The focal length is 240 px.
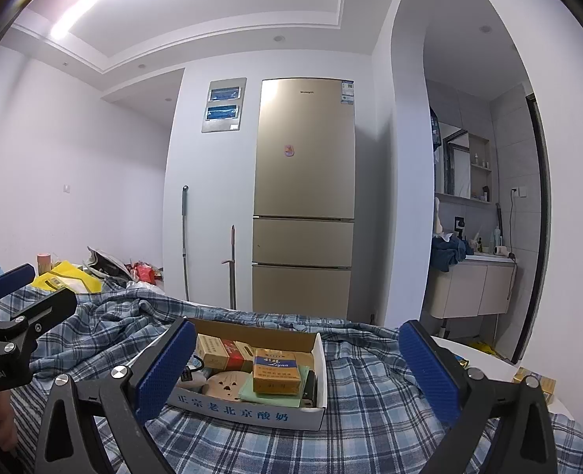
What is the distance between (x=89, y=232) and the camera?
83.92 inches

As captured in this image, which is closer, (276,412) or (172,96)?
(276,412)

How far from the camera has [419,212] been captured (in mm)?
1243

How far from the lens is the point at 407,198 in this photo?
4.086 feet

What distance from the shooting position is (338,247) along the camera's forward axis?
1.232m

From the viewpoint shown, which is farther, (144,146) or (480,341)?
(144,146)

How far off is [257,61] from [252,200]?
1.267 metres

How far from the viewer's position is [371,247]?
5.565 feet

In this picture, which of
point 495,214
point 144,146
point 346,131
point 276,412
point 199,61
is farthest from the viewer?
point 144,146

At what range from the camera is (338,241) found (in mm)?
1230

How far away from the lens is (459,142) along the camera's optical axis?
1541mm

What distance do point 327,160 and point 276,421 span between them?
1.187 metres

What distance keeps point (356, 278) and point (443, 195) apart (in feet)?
3.107

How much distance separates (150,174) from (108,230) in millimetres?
1032

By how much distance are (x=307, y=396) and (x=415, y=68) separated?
179.9cm

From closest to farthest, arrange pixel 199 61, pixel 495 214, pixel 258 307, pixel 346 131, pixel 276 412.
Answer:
pixel 276 412 < pixel 346 131 < pixel 258 307 < pixel 495 214 < pixel 199 61

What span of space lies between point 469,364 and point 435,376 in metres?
0.385

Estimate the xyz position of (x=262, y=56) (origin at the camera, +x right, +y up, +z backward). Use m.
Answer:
(-0.262, 1.597, -1.682)

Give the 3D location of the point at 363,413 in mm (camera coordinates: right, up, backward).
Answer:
(88, -214, -227)

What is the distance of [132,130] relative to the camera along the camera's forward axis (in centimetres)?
253.4

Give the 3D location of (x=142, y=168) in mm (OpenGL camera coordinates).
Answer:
(-2087, 983, -2831)

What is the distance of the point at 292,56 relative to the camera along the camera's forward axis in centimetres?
166.4

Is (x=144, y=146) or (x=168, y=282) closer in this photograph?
(x=168, y=282)
